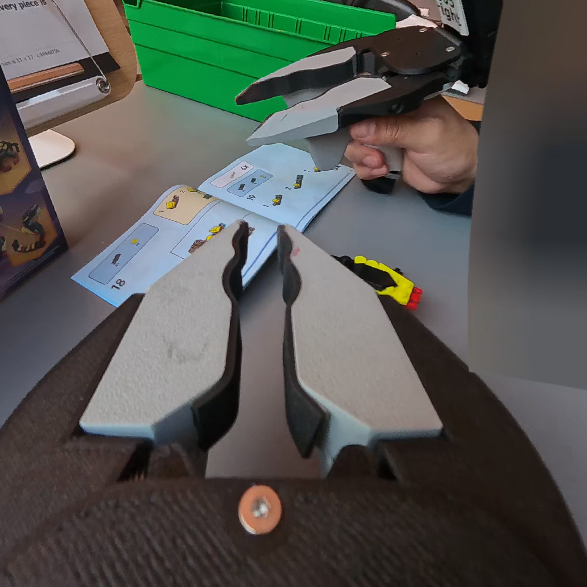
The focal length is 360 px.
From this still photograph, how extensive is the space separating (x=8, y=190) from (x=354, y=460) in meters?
0.217

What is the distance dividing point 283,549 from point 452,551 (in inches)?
0.85

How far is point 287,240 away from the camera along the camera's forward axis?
4.64 inches

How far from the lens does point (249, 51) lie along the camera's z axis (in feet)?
1.161

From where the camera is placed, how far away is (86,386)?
70mm

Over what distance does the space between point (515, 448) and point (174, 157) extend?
13.88 inches

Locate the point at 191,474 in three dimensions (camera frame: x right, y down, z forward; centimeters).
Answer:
(-1.7, 2.9, 6.1)

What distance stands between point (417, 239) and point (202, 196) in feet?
0.586

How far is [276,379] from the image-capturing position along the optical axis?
0.661ft

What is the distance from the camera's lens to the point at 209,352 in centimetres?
7.9

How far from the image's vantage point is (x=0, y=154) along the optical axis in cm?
16.6

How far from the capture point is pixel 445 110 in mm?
270

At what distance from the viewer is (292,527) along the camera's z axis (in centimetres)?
5.2

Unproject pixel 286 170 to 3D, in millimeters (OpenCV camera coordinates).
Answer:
(-8, -124, 346)

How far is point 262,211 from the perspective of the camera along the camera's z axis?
289 millimetres

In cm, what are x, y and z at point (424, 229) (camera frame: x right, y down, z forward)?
(11.1, -5.8, 31.5)
